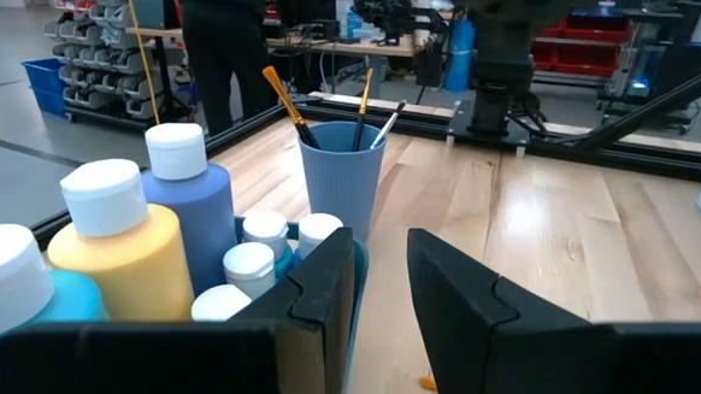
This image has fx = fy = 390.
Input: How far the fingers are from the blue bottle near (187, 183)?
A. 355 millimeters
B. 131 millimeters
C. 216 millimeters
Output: B.
